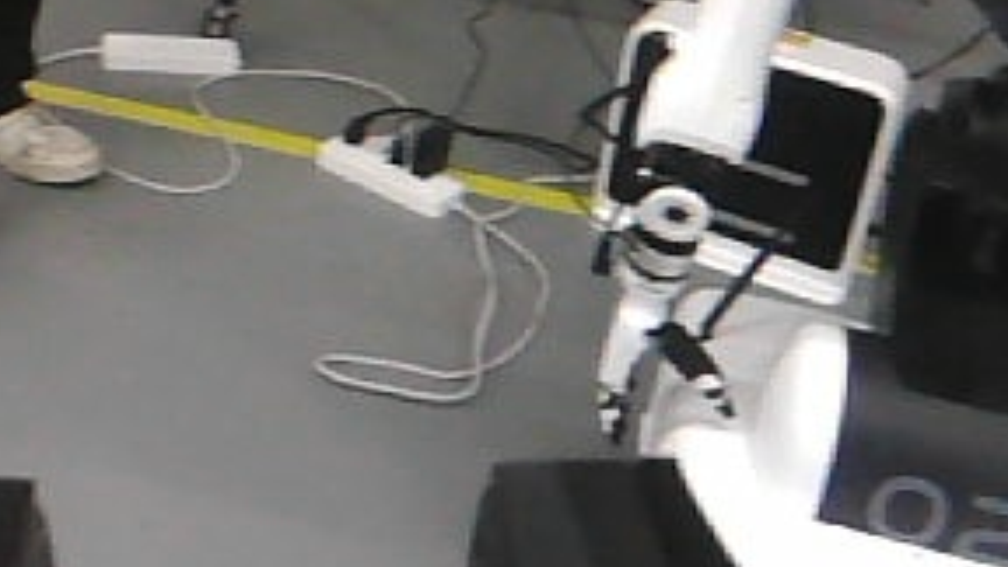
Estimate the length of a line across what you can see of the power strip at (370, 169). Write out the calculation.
Actual span ≈ 21.4 cm
Edge pixels: (321, 151), (455, 202)
Span in the image = √((455 − 321)² + (202 − 151)²) = 143 px
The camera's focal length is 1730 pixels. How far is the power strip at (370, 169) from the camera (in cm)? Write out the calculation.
Depth = focal length × actual span ÷ span in the image = 1730 × 21.4 ÷ 143 = 258.9 cm
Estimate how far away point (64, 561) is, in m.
1.698
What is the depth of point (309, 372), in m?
2.048
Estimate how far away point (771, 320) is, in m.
1.692
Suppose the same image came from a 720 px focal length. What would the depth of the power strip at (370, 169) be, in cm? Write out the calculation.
Depth = focal length × actual span ÷ span in the image = 720 × 21.4 ÷ 143 = 107.7 cm
